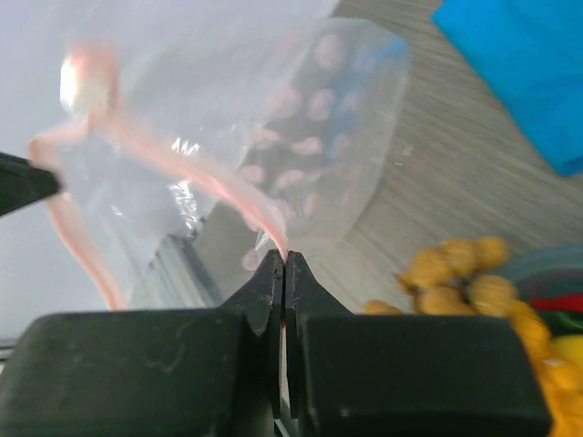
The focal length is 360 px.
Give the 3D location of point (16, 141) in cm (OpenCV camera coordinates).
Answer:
(-36.6, -10.2, 46.8)

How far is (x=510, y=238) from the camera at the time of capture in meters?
0.32

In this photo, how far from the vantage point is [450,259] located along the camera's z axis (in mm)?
235

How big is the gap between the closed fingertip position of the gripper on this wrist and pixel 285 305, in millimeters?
57

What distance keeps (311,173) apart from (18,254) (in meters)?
0.48

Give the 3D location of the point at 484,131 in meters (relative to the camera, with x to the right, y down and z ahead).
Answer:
(0.187, -0.085, 0.346)

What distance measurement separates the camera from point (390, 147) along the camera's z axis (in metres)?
0.41

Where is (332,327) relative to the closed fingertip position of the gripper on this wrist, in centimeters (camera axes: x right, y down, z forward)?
(0.7, -0.7, -11.5)

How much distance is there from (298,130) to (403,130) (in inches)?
7.33

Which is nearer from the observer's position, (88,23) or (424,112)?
(424,112)

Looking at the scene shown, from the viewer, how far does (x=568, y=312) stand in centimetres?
25.4

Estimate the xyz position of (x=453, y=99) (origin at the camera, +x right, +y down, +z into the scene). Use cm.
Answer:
(16.8, -12.5, 37.2)

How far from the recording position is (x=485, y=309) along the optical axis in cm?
22.3

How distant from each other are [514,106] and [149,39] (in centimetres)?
45.1

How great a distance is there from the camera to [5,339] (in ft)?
2.06

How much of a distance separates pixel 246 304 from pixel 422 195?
0.33 metres

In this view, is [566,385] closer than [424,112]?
Yes

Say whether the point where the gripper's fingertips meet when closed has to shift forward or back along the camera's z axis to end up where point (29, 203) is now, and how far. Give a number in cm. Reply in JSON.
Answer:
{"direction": "forward", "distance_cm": 6.8}

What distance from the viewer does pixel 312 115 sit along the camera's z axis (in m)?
0.53

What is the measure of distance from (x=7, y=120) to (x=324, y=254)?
436mm

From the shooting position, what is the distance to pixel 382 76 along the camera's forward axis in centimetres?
48.8

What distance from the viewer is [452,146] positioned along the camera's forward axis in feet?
1.20

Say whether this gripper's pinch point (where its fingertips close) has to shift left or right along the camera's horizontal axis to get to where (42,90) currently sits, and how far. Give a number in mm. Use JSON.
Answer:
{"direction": "left", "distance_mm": 317}

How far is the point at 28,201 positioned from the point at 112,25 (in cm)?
33.9

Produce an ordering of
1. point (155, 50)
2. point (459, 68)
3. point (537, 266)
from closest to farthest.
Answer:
1. point (537, 266)
2. point (459, 68)
3. point (155, 50)

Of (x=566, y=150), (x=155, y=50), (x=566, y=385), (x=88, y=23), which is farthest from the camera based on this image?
(x=155, y=50)

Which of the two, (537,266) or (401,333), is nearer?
(401,333)
